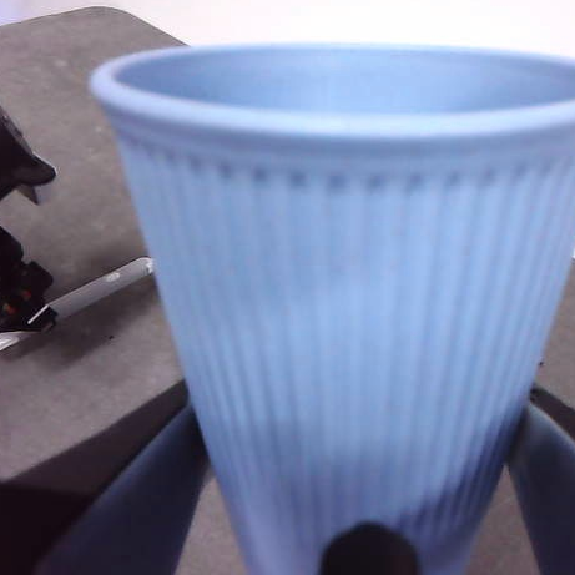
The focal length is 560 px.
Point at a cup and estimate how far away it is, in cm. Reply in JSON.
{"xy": [363, 212], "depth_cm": 6.2}
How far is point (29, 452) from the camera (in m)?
0.447
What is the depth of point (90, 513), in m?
0.076
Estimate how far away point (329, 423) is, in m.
0.080
